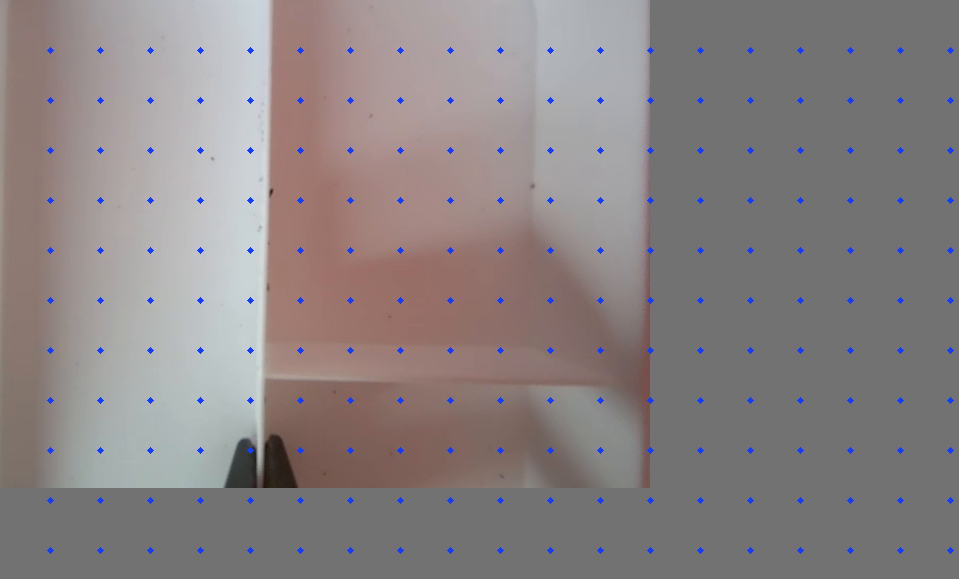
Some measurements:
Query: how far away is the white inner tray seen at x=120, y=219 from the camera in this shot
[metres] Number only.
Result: 0.087
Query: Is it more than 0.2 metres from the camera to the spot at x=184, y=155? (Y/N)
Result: N
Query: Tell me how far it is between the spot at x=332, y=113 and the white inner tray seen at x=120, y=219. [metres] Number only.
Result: 0.062
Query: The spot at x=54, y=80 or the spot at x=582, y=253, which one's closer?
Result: spot at x=54, y=80
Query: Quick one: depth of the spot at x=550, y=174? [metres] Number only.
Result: 0.104
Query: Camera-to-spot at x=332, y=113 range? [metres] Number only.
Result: 0.099
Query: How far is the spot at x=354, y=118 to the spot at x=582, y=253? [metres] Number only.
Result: 0.065
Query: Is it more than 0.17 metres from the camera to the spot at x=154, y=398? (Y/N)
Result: N
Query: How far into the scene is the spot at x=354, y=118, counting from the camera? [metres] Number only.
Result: 0.100
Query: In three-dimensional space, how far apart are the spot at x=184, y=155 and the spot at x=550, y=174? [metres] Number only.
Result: 0.095
